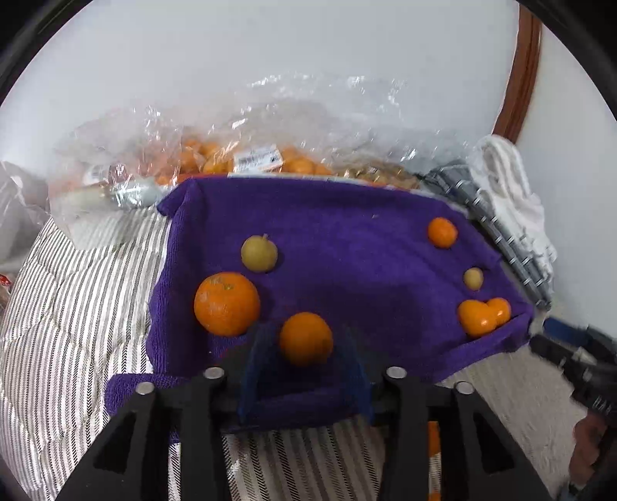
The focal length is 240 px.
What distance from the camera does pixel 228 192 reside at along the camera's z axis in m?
0.210

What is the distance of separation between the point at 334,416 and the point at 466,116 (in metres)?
0.632

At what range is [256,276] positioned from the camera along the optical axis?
6.96 inches

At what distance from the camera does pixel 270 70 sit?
0.252 meters

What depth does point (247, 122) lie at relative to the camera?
0.250 m

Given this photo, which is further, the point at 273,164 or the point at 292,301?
the point at 273,164

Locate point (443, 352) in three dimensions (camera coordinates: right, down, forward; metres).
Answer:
(0.110, 0.068, 0.156)

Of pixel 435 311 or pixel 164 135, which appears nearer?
pixel 435 311

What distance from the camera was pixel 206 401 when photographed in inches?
2.38

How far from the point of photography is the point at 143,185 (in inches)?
7.65

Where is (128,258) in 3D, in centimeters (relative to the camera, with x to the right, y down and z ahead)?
(-15.7, -0.7, 16.8)

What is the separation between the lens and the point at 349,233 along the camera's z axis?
238 mm

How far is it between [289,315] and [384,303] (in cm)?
7.9

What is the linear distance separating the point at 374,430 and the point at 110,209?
312mm

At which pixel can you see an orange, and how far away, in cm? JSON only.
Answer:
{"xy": [306, 338], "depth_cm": 11.2}

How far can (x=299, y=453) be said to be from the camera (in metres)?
0.102
